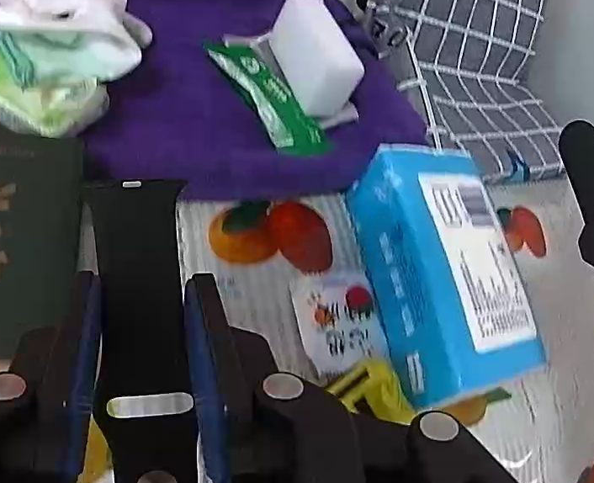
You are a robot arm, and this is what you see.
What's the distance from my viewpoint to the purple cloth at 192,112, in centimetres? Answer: 33.9 cm.
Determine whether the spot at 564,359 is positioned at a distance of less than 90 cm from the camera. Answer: Yes
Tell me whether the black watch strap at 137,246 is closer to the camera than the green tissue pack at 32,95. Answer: Yes
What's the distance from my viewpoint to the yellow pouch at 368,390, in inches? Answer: 11.0 in, roughly.
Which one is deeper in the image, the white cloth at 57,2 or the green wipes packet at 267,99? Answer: I'd go with the green wipes packet.
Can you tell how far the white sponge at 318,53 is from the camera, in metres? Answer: 0.346 m or so.
